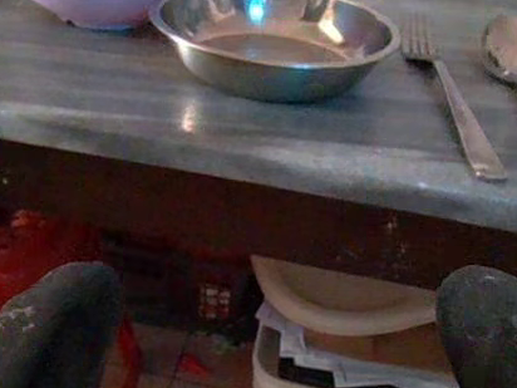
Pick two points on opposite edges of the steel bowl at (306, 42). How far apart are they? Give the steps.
Physical span ~ 13.0 cm
Endpoints: (173, 42), (398, 42)
Span in the image = 398 - 173 = 225 px
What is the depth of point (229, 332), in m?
1.000
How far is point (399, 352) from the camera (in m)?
0.723
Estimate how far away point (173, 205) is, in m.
0.279
